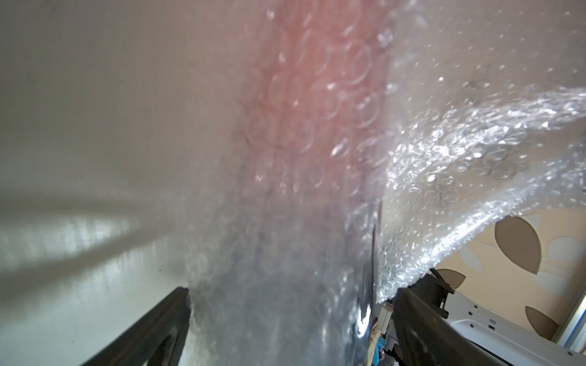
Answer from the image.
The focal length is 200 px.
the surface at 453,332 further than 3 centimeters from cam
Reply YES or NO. YES
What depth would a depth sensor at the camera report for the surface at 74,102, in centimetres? 7.9
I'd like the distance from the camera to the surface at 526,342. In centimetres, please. 32.9
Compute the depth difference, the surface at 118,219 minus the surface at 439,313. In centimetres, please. -28.4
